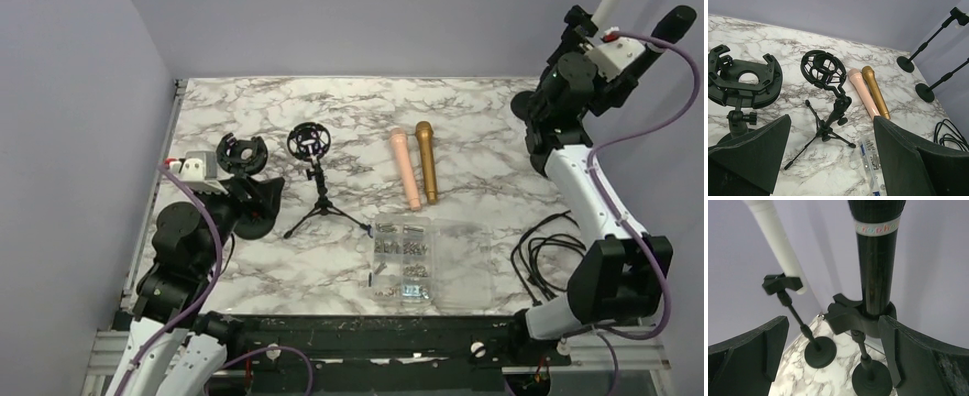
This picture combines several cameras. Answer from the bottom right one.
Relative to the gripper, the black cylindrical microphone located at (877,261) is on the right.
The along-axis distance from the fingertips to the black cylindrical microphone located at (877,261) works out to 1.5 inches.
